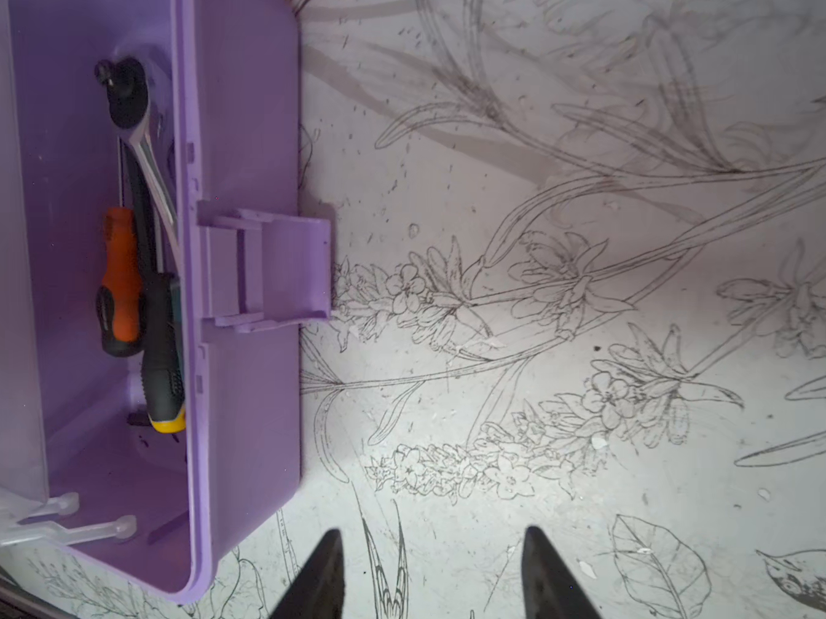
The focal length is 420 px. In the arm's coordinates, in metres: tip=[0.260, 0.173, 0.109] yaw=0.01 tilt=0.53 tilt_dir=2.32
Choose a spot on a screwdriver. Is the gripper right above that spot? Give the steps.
Screwdriver: pixel (119, 293)
Spot straight below the gripper: (516, 420)
Gap right in the picture ≈ -0.225 m
Gap up in the picture ≈ 0.051 m
Picture right, in the arm's axes = (cos(yaw), sin(yaw)) = (cos(0.01), sin(0.01)) = (1.000, 0.010)
Picture up, in the arm's axes = (-sin(yaw), cos(yaw)) = (-0.010, 1.000)
Move = gap right × picture right + gap up × picture up = -0.225 × (1.000, 0.010) + 0.051 × (-0.010, 1.000) = (-0.226, 0.049) m
Goal = tip + move = (0.260, 0.173) + (-0.226, 0.049) = (0.034, 0.222) m
Length of the move = √((-0.226)² + 0.049²) = 0.231 m
Lined up (within 0.02 m)? 0.231 ≥ 0.02, so no
